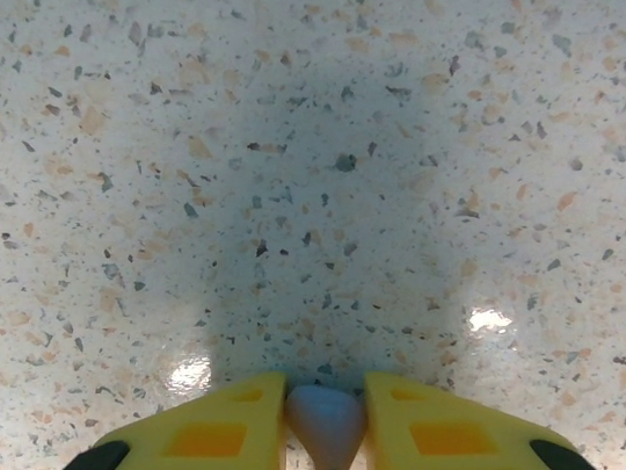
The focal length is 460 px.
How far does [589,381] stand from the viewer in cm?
9.0

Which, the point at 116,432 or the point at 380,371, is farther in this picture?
the point at 380,371

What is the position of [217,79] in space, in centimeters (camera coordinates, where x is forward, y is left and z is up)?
(8.1, 1.7, 2.8)

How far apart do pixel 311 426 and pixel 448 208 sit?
1.90 inches

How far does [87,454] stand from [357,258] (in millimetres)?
53

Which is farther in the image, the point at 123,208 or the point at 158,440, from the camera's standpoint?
the point at 123,208

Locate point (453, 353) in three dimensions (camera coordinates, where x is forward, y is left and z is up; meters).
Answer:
(0.090, -0.028, -0.023)

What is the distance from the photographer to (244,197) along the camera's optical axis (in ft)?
0.28

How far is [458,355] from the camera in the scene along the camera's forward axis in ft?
0.29

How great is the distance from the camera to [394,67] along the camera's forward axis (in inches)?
3.08

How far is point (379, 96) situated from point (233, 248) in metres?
0.04

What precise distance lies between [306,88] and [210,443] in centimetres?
6.2

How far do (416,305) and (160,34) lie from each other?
2.70 inches

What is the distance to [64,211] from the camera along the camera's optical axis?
0.09 metres

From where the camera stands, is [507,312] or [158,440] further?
[507,312]

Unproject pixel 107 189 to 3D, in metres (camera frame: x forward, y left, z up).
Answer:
(0.086, 0.039, 0.009)

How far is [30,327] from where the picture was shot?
9.4 centimetres

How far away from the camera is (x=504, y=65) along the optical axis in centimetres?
7.7

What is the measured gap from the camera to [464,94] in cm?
7.9

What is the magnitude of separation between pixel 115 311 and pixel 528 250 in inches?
3.22

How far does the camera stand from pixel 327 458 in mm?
86
